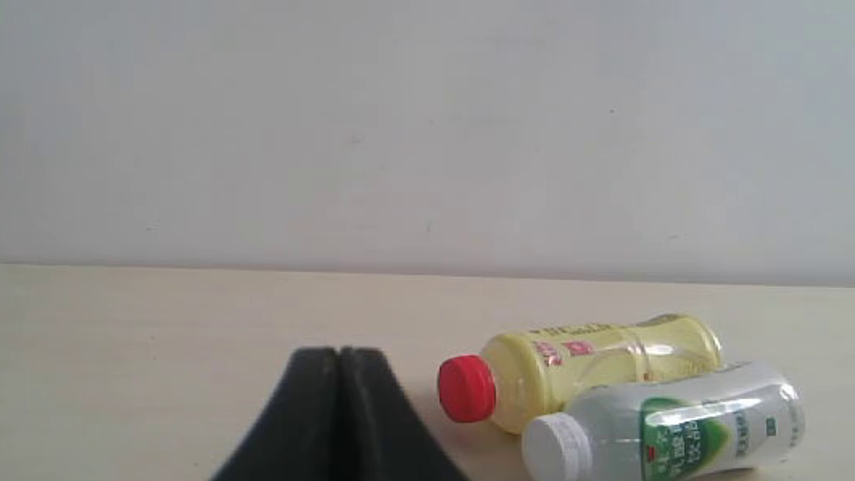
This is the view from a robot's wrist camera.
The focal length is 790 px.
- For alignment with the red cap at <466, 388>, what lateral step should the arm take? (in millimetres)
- Probably 78 millimetres right.
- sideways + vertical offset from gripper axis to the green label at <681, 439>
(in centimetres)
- Shift 19.1 centimetres right and 21.2 centimetres down.
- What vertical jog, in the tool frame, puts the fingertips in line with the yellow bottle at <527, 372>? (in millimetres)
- Go 201 millimetres down.
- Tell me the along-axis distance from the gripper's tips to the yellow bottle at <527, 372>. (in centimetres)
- 31.9 centimetres more.
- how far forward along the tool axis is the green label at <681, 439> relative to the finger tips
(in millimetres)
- Something like 269 millimetres.
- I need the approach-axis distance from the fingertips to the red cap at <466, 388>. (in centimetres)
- About 31.7 centimetres, forward only.
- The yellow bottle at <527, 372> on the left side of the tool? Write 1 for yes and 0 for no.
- 0
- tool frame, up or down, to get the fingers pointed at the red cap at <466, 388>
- Move down.
